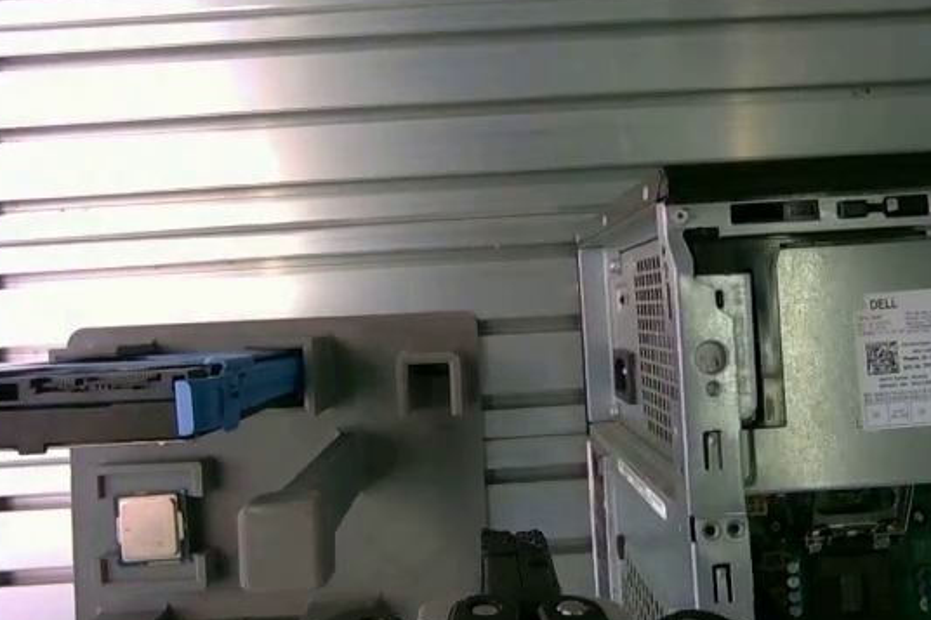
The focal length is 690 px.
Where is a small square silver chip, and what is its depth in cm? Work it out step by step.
Location: (151, 528)
Opposite edges: (116, 529), (184, 527)
Apparent span = √((184 - 116)² + (529 - 527)²) = 68 px
Real span ≈ 3.4 cm
Depth = focal length × real span / apparent span = 690 × 3.4 / 68 = 34.5 cm
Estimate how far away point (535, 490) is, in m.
0.36
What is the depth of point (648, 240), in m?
0.28
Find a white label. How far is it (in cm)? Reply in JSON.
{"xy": [891, 384], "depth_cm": 21.1}
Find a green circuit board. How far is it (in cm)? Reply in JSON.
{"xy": [857, 594], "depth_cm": 34.7}
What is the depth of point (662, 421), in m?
0.27
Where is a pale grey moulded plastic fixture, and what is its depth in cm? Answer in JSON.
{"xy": [386, 471], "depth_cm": 36.0}
